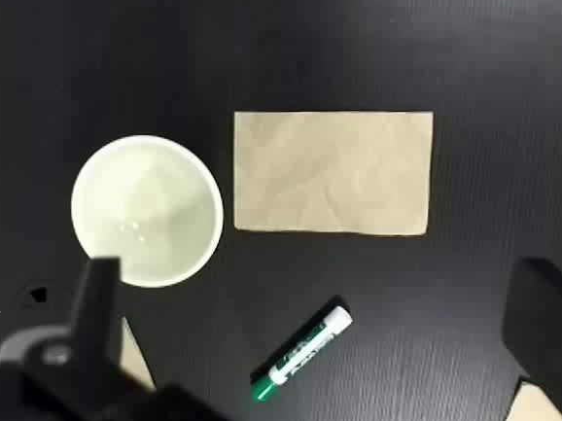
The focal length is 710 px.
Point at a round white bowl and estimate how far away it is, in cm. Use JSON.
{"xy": [143, 192], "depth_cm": 64.0}
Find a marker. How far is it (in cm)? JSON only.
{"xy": [303, 353], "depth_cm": 65.7}
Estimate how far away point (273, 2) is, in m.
0.596
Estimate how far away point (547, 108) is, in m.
0.581
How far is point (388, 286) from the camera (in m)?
0.634
